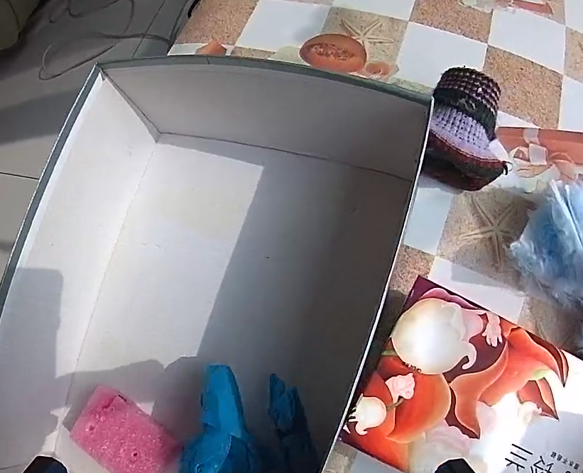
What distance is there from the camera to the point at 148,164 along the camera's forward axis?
1.095 feet

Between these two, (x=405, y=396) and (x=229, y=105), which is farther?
(x=229, y=105)

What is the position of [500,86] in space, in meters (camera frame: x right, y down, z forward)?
(0.162, -0.124, 0.302)

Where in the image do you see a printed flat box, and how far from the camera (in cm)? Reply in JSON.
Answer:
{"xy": [492, 411], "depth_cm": 18.3}

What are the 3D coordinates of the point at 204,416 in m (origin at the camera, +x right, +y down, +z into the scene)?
(-0.046, 0.095, 0.216)

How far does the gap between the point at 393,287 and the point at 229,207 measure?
125 mm

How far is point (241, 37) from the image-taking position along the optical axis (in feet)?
1.167

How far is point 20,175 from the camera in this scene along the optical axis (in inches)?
43.79

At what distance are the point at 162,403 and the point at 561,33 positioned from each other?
0.447 m

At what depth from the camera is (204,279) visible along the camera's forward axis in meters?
0.296

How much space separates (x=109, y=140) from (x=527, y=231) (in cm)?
28.0

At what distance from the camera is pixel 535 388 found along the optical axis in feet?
0.601

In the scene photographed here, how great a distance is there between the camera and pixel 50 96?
1.170 metres

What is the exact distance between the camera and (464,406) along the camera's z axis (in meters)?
0.187

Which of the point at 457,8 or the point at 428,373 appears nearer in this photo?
the point at 428,373

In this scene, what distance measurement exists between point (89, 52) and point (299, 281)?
49.48 inches

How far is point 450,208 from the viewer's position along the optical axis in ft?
0.927

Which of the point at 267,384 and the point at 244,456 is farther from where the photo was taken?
the point at 267,384
